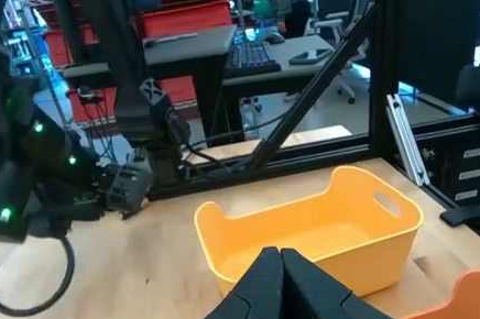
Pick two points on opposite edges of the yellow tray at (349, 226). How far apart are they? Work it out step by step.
Physical size ≈ 22.4 cm
Opposite edges: (210, 268), (421, 212)
Apparent size = √((421 − 210)² + (268 − 212)²) = 218 px
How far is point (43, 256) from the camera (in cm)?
48.1
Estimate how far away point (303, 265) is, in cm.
9.1
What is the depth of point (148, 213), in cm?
54.4
